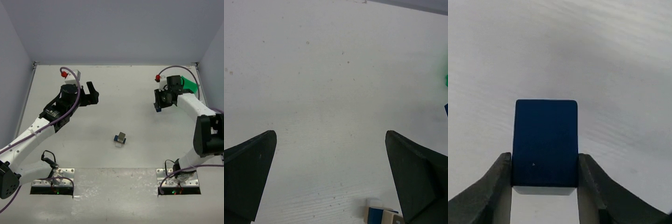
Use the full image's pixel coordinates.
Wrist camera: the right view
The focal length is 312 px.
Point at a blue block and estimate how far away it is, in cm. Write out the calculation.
Location: (544, 141)
Opposite edges: (544, 99), (544, 186)
Size in the image = 186 - 99 = 87 px
Physical size ~ 4.0 cm
Distance = focal length * physical size / size in the image = 312 * 4.0 / 87 = 14.3 cm
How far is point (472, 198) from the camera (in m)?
0.090
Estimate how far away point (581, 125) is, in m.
0.223
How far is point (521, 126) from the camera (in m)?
0.143
